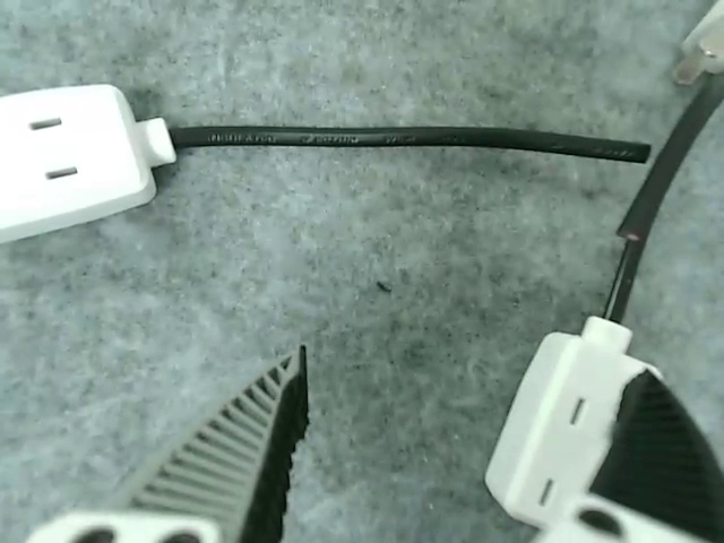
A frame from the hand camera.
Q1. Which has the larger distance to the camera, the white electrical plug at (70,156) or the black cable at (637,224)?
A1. The black cable.

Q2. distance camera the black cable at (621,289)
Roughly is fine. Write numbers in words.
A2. One hundred forty-eight millimetres.

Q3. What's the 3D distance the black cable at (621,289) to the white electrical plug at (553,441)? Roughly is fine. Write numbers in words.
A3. Fifty millimetres.

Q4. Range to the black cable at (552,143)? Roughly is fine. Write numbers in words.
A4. One hundred forty-three millimetres.

